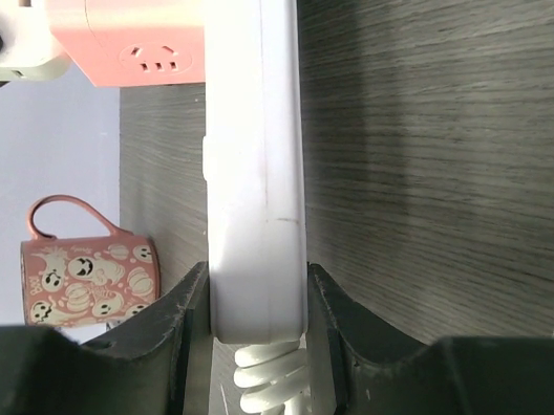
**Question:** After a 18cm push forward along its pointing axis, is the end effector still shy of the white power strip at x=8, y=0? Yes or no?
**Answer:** No

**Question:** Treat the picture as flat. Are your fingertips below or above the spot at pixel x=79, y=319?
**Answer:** Above

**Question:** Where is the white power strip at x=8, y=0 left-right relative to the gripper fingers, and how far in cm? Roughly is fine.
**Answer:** 10 left

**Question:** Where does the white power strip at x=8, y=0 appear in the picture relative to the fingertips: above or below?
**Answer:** Above

